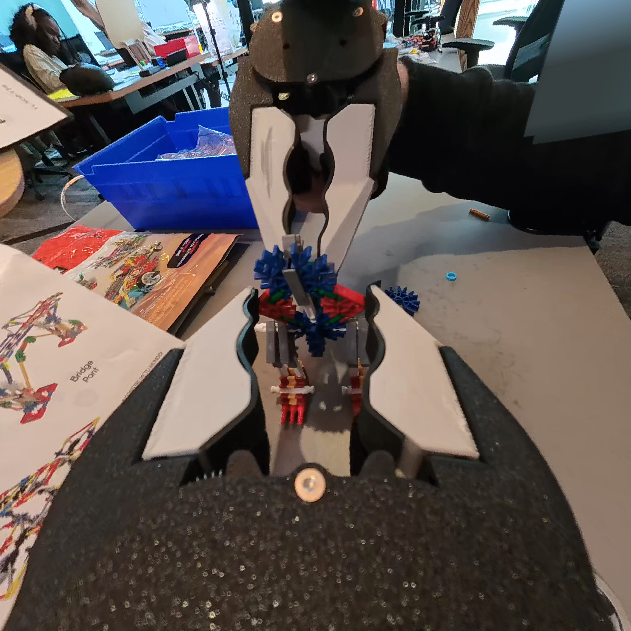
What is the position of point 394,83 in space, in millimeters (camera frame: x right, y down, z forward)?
(41, -121, 138)

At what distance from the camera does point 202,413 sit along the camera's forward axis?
2.72 inches

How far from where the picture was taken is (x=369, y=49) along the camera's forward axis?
0.14 metres

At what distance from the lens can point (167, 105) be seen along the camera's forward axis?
2.03 metres

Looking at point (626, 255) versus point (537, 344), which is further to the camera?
point (626, 255)

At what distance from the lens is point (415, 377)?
0.08m

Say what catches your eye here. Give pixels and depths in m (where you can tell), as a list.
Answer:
- instruction sheet (68, 358): 0.110 m
- blue connector (403, 300)
- blue bin (164, 184): 0.345 m
- grey table (495, 341): 0.220 m
- bagged booklet (136, 266): 0.350 m

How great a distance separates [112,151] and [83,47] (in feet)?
13.29

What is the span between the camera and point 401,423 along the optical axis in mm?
67

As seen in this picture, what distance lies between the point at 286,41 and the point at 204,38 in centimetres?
335.1

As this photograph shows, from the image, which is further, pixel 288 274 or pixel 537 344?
pixel 537 344

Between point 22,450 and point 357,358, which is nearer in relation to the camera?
point 22,450

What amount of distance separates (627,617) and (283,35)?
330mm

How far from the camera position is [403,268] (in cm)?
29.1

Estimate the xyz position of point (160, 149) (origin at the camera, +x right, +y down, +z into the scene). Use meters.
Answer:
(-0.278, -0.298, 0.474)

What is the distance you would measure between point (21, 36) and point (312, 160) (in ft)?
11.27

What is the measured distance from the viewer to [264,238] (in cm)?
14.4

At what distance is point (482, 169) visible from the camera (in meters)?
0.24
